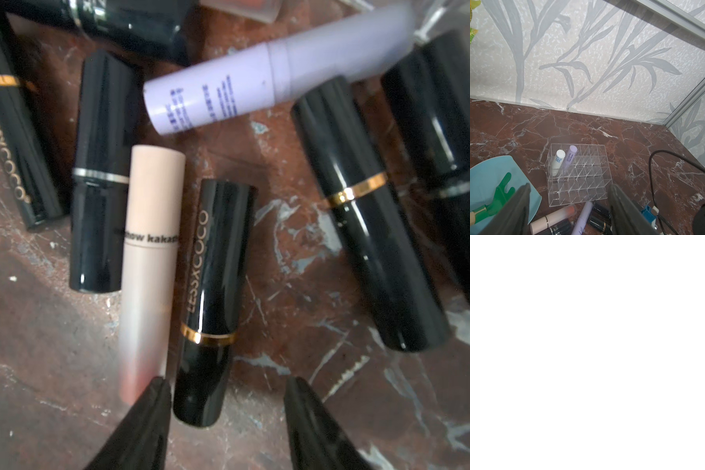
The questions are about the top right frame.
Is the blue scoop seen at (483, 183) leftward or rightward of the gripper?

left

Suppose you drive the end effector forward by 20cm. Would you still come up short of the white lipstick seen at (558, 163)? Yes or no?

no

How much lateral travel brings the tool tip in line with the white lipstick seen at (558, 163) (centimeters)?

left: 2.1cm

